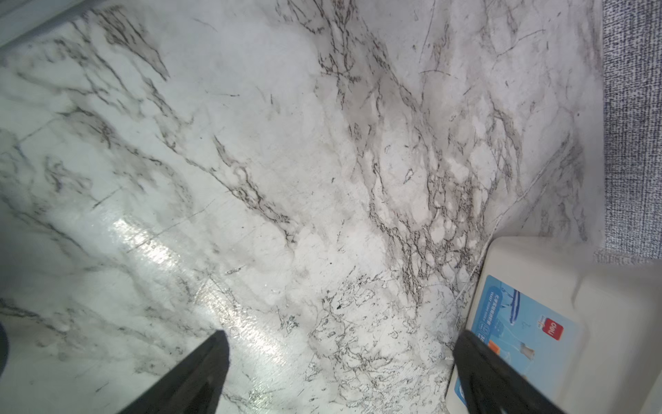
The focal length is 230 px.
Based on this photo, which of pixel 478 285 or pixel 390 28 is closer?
pixel 390 28

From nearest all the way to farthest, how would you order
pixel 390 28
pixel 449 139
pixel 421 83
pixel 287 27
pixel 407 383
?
pixel 287 27, pixel 390 28, pixel 421 83, pixel 449 139, pixel 407 383

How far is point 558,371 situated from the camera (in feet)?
0.763

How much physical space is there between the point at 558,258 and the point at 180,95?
1.224 ft

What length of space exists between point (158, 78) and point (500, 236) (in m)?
0.402

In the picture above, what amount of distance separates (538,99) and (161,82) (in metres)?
0.395

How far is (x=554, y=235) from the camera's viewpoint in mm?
386

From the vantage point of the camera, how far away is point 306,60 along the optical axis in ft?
0.585

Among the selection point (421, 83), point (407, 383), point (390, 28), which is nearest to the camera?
point (390, 28)

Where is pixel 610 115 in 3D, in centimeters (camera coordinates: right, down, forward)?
(45.3, -15.3, 38.7)

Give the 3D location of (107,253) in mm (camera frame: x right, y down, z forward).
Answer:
(-161, 27, 159)

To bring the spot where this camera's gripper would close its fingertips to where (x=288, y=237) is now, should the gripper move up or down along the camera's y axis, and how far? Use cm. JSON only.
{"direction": "up", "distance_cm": 3.0}

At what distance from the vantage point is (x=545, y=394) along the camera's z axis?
9.46 inches

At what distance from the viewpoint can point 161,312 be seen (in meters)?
0.181

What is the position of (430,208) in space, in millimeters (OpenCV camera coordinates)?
(102, -4, 265)

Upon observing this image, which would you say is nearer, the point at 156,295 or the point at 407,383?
the point at 156,295

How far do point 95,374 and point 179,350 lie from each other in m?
0.053

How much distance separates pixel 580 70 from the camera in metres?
0.309

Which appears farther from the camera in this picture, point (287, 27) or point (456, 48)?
point (456, 48)

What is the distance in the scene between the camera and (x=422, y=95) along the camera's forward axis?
22.5cm

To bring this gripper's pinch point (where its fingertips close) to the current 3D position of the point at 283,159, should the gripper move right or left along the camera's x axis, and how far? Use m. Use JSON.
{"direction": "left", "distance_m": 0.046}

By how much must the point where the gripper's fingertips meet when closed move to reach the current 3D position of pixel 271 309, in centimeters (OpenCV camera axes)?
(-6.4, 3.4, 12.3)

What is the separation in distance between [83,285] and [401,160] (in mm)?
268

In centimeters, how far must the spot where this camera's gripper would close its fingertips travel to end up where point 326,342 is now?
17.9

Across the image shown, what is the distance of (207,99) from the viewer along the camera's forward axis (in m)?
0.160

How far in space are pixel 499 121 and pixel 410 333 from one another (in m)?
0.268

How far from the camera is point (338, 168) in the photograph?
210mm
